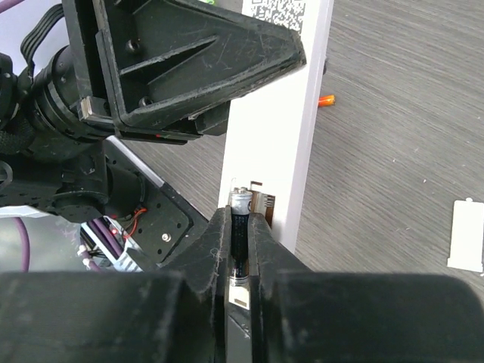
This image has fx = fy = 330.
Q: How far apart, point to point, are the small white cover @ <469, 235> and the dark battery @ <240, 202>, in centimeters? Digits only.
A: 25.8
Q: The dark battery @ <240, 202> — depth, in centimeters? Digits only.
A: 13.9
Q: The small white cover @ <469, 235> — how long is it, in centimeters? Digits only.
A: 6.5
